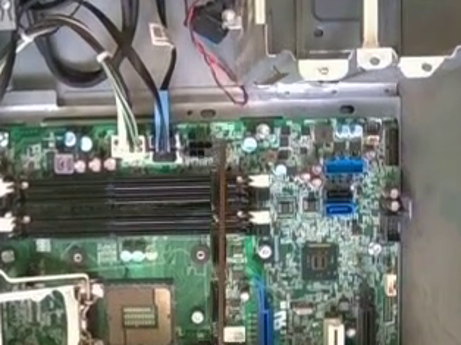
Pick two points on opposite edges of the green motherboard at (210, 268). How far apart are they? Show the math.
Real span ≈ 23.7 cm
Endpoints: (8, 274), (399, 263)
Apparent span = √((399 - 8)² + (274 - 263)²) = 391 px
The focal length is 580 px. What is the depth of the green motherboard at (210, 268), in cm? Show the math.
Depth = focal length × real span / apparent span = 580 × 23.7 / 391 = 35.2 cm
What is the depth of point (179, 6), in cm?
34.6
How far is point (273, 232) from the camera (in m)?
0.35
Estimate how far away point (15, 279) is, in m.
0.34
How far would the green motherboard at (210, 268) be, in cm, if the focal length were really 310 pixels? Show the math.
Depth = focal length × real span / apparent span = 310 × 23.7 / 391 = 18.8 cm
